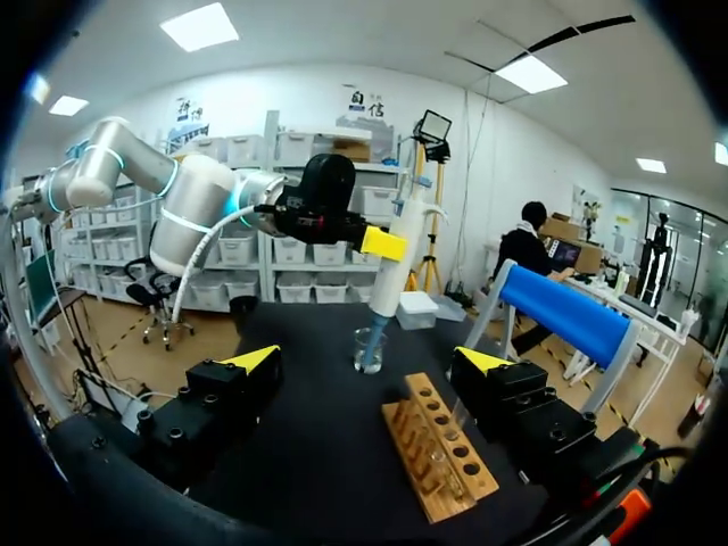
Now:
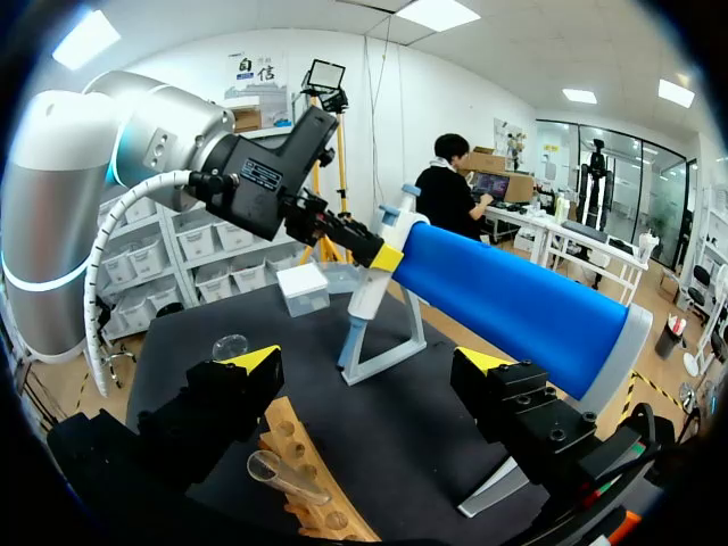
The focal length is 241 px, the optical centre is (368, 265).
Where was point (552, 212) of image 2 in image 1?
[613, 285]
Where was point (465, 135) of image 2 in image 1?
[545, 203]
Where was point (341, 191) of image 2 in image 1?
[432, 236]
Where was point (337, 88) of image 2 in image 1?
[442, 139]
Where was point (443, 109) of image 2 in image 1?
[529, 171]
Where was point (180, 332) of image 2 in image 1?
[294, 319]
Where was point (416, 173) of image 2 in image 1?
[500, 232]
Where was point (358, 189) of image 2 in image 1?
[446, 237]
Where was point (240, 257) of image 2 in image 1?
[325, 274]
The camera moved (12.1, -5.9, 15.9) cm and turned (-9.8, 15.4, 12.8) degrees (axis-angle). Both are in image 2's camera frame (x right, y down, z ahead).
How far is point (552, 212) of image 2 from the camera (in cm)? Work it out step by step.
Match in image 1: (613, 285)
Lens distortion: too large to triangulate
Estimated depth ≈ 291.4 cm
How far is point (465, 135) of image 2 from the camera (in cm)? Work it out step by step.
Match in image 1: (545, 203)
Lens distortion: too large to triangulate
Estimated depth ≈ 296.1 cm
